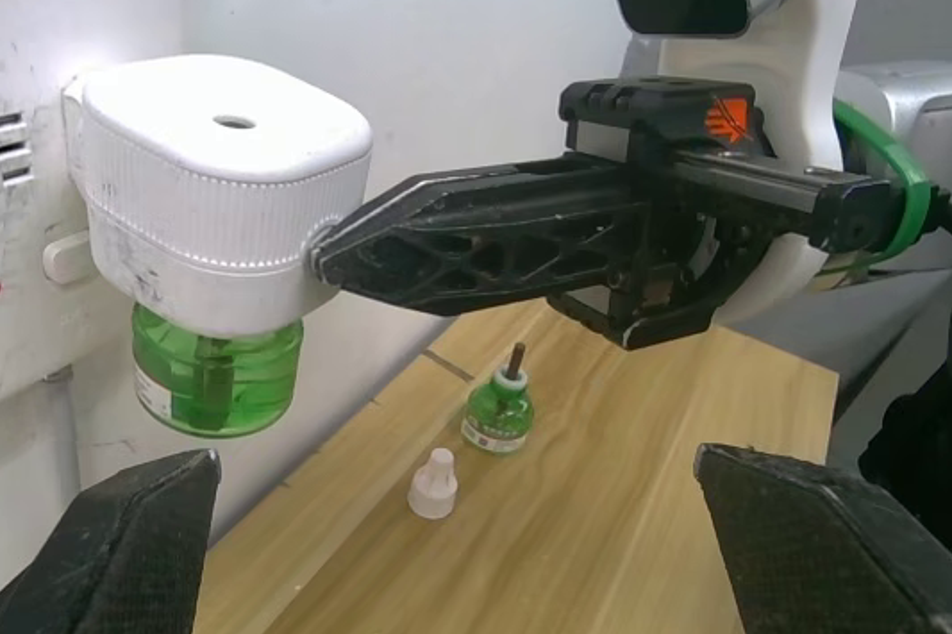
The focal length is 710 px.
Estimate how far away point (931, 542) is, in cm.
6.8
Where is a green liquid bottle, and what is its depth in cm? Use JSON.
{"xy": [215, 367], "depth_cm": 16.9}
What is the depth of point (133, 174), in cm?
13.7
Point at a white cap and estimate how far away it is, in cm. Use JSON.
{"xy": [433, 484], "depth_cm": 40.0}
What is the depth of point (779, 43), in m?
0.150
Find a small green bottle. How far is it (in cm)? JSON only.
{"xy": [497, 408], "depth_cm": 44.8}
